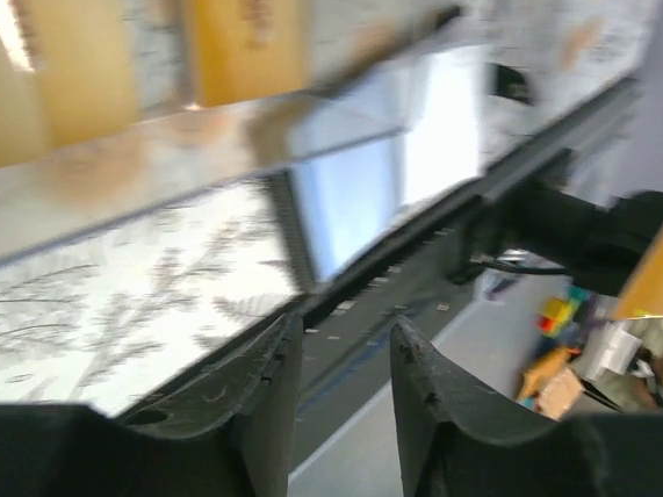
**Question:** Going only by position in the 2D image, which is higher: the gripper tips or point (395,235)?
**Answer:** point (395,235)

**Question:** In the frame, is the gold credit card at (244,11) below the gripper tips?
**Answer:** no

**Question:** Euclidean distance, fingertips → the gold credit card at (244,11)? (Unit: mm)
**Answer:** 119

